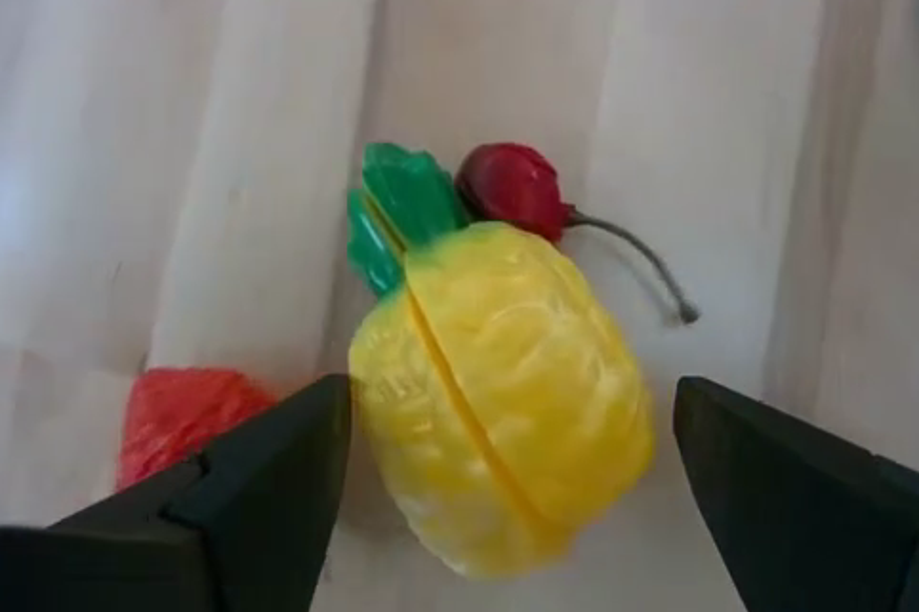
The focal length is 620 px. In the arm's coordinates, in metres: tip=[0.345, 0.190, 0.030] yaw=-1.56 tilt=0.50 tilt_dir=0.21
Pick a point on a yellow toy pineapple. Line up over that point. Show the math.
Yellow toy pineapple: pixel (502, 395)
Spot straight below the gripper: (516, 402)
Error right in the picture ~ -0.002 m
Error up in the picture ~ 0.002 m
Picture right, in the arm's axes = (cos(yaw), sin(yaw)) = (cos(-1.56), sin(-1.56)) = (0.011, -1.000)
Picture up, in the arm's axes = (-sin(yaw), cos(yaw)) = (1.000, 0.011)
Move = error right * picture right + error up * picture up = -0.002 * (0.011, -1.000) + 0.002 * (1.000, 0.011) = (0.002, 0.002) m
Target = tip + move = (0.345, 0.190) + (0.002, 0.002) = (0.347, 0.192) m
Length of the move = sqrt(0.002**2 + 0.002**2) = 0.003 m
Lined up to begin with (within 0.02 m)? 0.003 < 0.02, so yes
